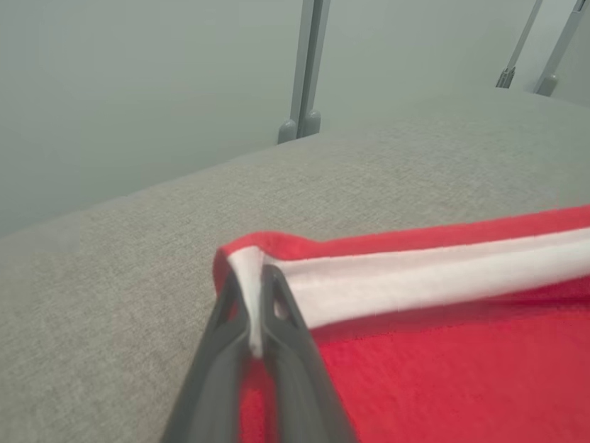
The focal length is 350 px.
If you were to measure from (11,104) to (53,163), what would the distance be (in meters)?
0.076

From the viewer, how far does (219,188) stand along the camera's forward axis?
0.222 meters

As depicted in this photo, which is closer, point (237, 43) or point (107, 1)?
point (107, 1)

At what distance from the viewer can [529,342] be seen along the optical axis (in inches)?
5.45

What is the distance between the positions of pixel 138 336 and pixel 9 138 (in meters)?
0.336

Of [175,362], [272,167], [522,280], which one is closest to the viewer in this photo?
[175,362]

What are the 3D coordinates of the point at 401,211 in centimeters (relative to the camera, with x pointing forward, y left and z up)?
(21.9, -6.4, 0.6)

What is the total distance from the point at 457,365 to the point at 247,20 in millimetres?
483

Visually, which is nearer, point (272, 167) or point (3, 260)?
point (3, 260)

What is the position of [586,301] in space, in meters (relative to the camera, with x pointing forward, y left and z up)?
(0.158, -0.125, -0.035)

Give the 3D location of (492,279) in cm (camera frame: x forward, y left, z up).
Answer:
(14.9, -8.0, -2.4)

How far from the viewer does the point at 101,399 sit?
0.107m

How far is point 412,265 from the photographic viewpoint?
148 millimetres

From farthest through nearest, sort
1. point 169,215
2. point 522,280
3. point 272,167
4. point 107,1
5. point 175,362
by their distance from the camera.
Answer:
point 107,1
point 272,167
point 169,215
point 522,280
point 175,362

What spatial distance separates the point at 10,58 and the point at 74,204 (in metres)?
0.176

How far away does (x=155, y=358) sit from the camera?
0.399 feet

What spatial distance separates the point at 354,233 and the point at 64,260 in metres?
0.148

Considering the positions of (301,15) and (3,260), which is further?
(301,15)

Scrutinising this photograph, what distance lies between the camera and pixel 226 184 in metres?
0.225

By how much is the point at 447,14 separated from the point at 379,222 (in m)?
0.688

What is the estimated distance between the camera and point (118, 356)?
12.0 cm

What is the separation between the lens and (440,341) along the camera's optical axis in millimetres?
134

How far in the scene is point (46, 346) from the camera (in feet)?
0.394
